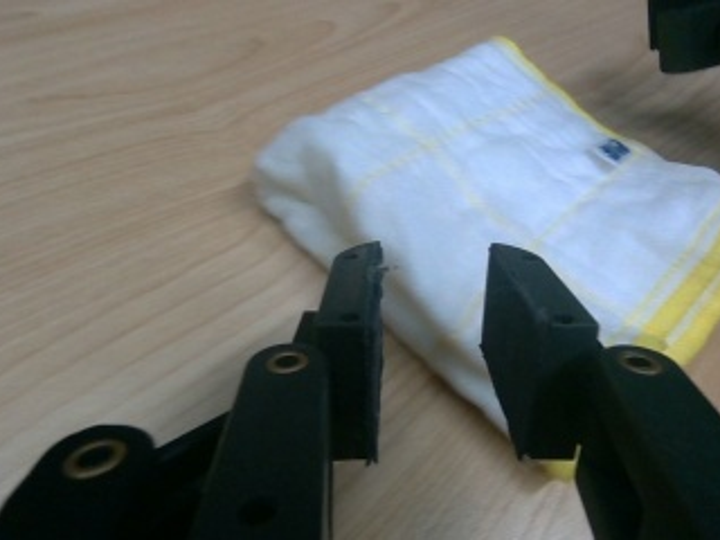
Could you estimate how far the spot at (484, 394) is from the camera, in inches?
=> about 5.2 in
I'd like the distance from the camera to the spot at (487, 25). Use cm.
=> about 27.6 cm
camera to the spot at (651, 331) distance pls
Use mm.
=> about 137 mm
